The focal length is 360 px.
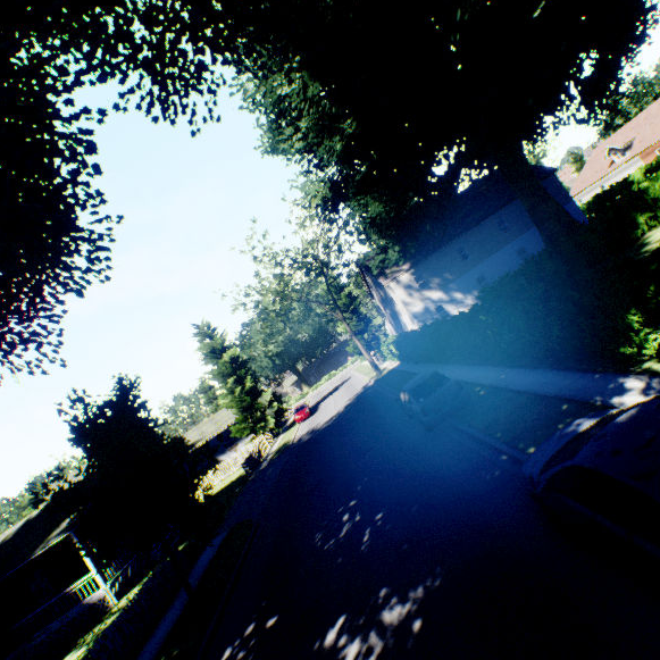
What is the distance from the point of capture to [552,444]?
19.2 feet

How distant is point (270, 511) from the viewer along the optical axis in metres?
16.7

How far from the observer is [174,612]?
12.7m

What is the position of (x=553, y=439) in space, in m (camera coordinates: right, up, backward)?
(3.79, -1.84, -6.04)

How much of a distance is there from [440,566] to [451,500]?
6.21 ft

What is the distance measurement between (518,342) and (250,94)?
78.4ft

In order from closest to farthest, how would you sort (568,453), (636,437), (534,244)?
(636,437) < (568,453) < (534,244)

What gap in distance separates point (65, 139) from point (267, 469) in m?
22.3

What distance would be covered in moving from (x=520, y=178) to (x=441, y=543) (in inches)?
923

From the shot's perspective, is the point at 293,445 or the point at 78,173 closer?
the point at 78,173

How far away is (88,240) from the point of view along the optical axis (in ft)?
44.4

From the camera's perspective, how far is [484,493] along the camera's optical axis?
25.4 ft

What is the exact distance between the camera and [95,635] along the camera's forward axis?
1650cm

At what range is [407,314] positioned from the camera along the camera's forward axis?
35.2m

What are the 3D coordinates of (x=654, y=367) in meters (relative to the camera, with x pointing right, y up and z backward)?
(7.27, -0.84, -7.87)

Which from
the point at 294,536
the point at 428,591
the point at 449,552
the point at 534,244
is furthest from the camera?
the point at 534,244

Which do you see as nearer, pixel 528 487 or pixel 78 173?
pixel 528 487

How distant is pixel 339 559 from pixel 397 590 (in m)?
2.68

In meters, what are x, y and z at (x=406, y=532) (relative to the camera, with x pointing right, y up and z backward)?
(1.75, -4.61, -8.32)

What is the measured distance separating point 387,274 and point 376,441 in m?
21.9

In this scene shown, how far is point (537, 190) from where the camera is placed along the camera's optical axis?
22.9 meters

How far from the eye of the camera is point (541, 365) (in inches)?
471

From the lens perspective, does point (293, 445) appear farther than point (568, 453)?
Yes
